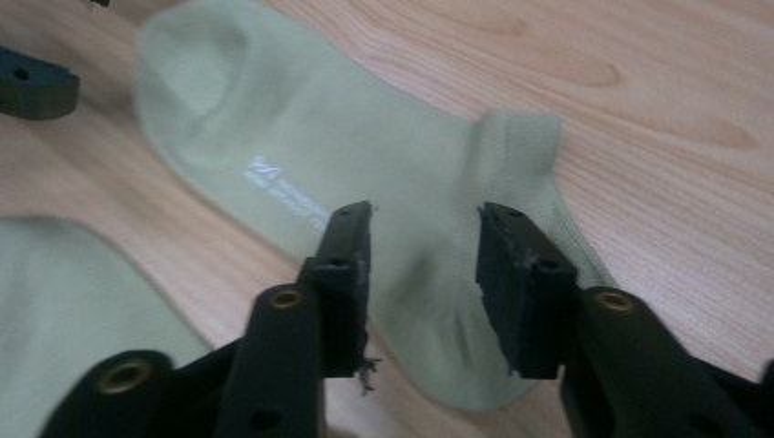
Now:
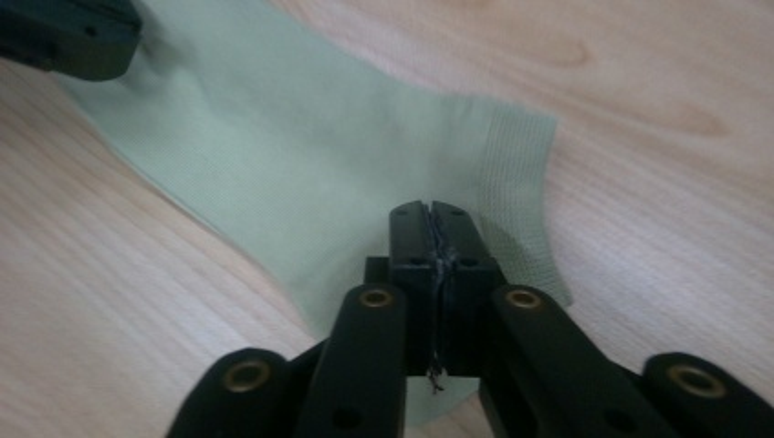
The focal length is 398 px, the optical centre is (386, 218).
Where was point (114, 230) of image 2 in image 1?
[178, 242]
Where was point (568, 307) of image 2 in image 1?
hidden
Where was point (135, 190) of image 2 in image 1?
[198, 204]
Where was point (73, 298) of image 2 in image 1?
[140, 307]
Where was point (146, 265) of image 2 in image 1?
[210, 275]
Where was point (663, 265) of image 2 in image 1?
[707, 269]
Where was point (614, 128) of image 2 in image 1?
[649, 142]
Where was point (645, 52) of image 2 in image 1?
[673, 72]
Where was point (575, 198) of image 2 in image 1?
[617, 206]
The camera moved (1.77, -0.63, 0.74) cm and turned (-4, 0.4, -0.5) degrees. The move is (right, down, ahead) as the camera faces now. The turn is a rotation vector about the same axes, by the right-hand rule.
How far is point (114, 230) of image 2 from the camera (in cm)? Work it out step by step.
Match in image 1: (178, 242)
Lens distortion: small
Without the rotation = (178, 242) rotated by (4, -0.4, 0.5) degrees = (175, 212)
Shift in x = 175 - 114 = 61 px
Pixels from centre = 175 - 386 = -211 px
Depth = (focal length × move right - pixels from centre × move ahead) / shift = (398 × 1.77 - (-211) × 0.74) / 61 = (704.46 - (-156.14)) / 61 = 860.6 / 61 = 14.1 cm
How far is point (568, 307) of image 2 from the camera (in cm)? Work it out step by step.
Match in image 1: hidden, so can't triangulate
Depth by eye ≈ 12.1 cm
